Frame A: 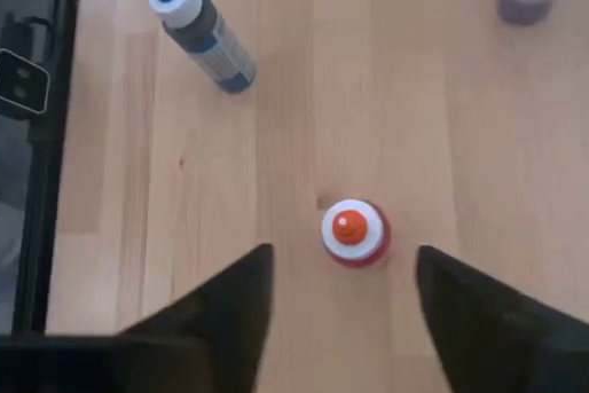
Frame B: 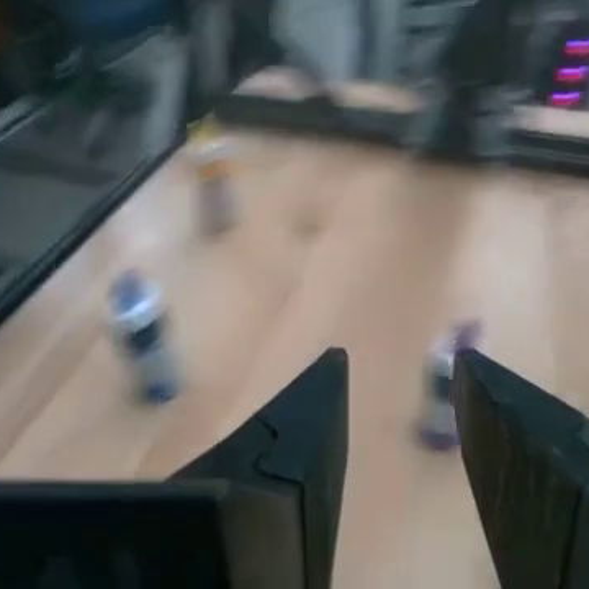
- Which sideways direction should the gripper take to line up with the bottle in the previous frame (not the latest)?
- Left
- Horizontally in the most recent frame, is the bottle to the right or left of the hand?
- Left
